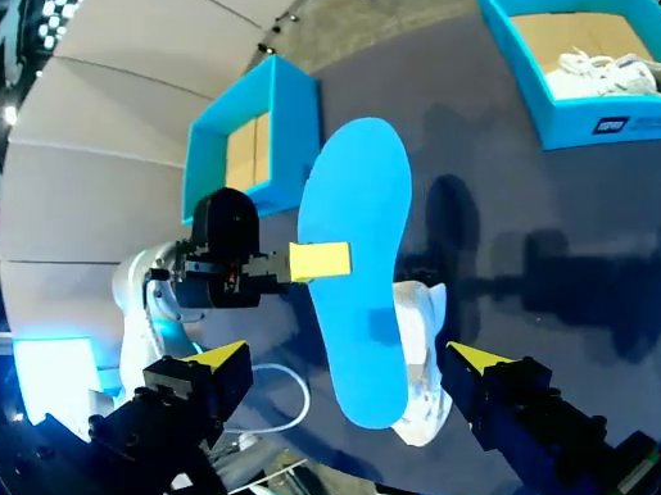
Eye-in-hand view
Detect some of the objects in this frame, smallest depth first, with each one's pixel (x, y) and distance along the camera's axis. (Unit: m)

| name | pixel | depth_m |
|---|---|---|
| blue box | [276, 87] | 0.430 |
| brown cardboard piece | [262, 139] | 0.639 |
| brown cardboard piece | [241, 142] | 0.691 |

